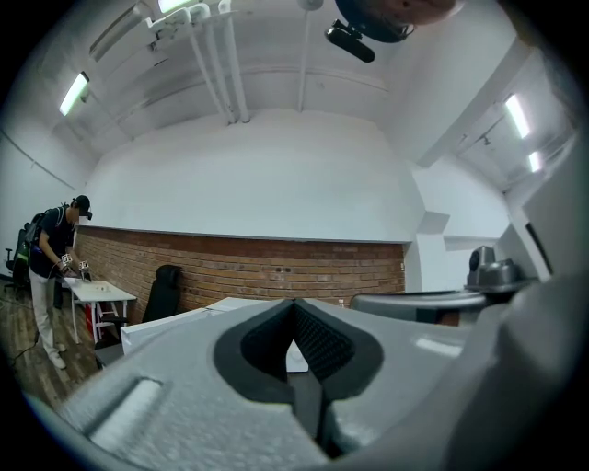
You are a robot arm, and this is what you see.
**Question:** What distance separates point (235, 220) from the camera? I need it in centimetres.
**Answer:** 98.7 cm

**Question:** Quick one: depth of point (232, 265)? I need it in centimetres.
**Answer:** 102.3 cm

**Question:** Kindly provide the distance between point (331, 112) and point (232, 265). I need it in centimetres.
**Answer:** 212.7 cm

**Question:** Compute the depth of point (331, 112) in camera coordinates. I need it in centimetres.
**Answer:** 145.6 cm

